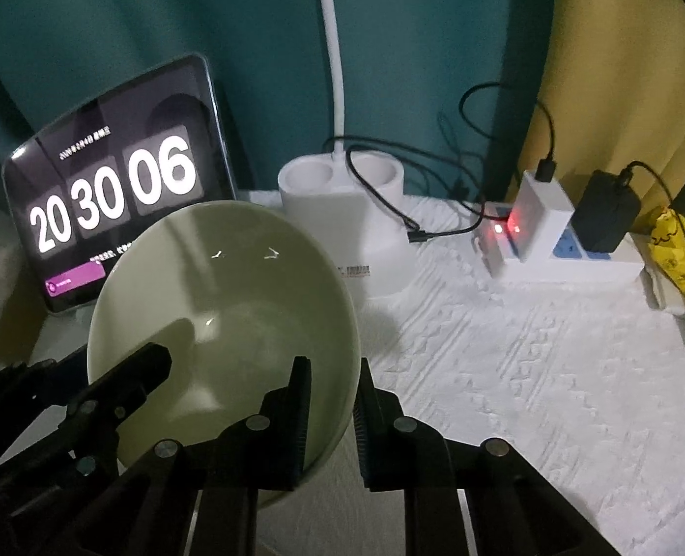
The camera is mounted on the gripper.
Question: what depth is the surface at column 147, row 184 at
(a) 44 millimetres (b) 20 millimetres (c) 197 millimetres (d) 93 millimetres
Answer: c

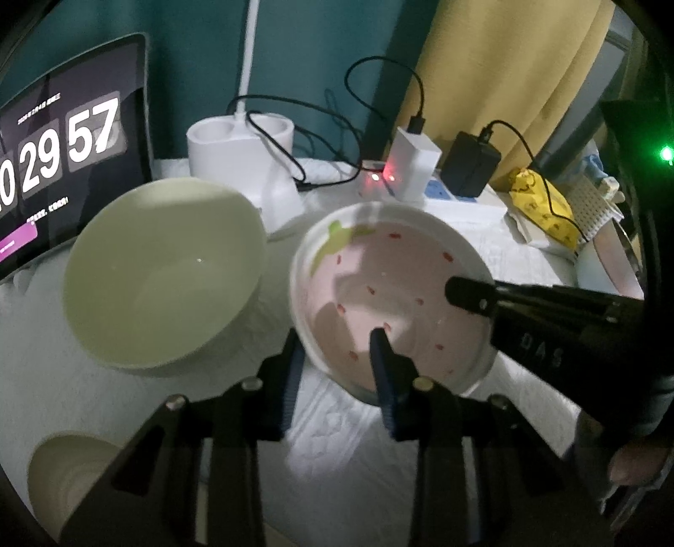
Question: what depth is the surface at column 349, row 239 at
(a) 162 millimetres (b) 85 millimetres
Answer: a

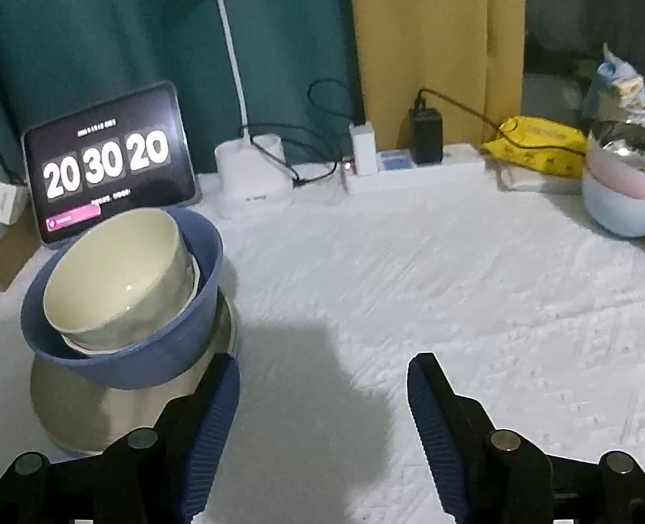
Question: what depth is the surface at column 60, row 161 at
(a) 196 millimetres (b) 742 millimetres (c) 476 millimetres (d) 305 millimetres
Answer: c

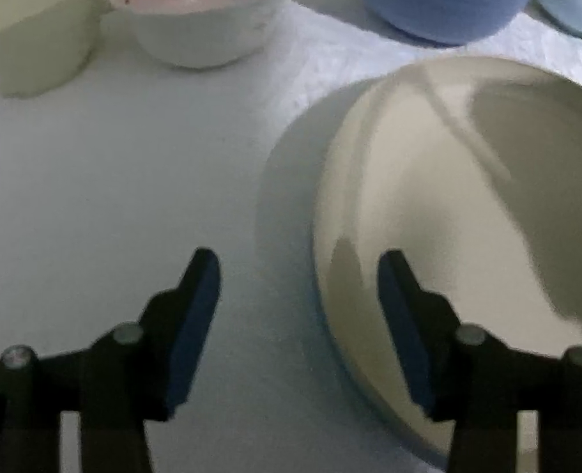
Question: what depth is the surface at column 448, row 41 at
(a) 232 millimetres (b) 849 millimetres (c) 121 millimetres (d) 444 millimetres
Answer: a

